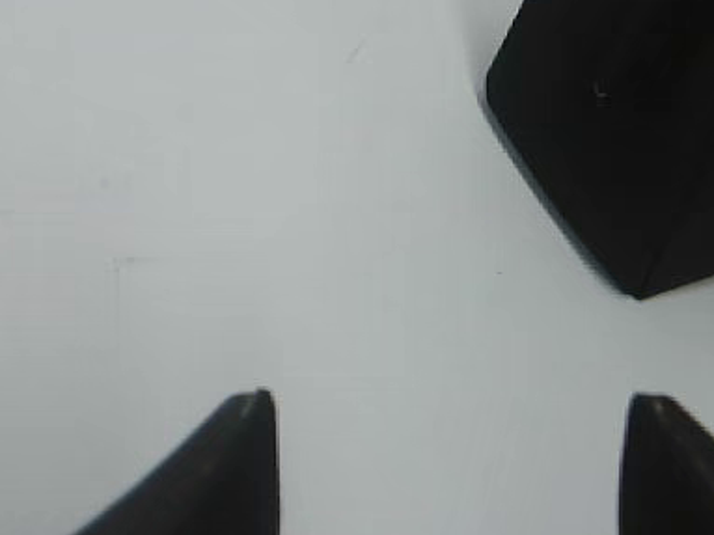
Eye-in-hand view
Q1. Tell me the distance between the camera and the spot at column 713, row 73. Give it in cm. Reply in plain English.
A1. 33.3 cm from the camera.

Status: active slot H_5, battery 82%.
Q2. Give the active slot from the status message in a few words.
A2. Slot H_5

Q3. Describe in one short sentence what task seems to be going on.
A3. The gripper is above a mostly bare white surface with a black object at one corner, but the exact task isn't clear.

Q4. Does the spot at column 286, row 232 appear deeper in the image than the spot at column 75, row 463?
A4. yes

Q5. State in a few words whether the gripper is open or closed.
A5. It's open.

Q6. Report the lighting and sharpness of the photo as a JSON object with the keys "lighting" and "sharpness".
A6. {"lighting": "soft and even", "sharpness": "somewhat blurry"}

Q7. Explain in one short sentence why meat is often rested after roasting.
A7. Resting helps the meat hold on to its juices when it is cut.

